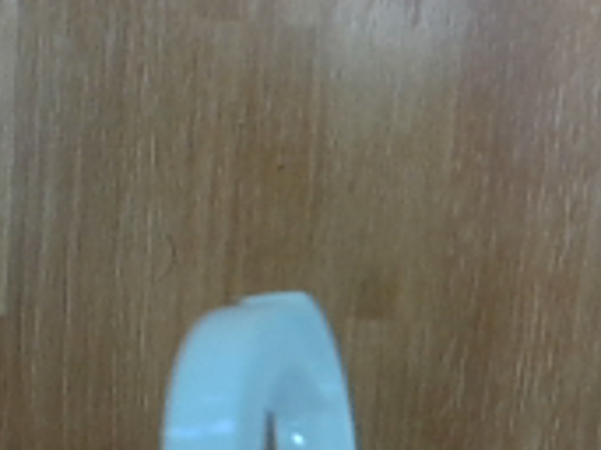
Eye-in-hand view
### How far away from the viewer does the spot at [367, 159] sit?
about 20.2 cm

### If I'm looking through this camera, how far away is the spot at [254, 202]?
about 20.2 cm

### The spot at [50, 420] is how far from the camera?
about 20.5 cm

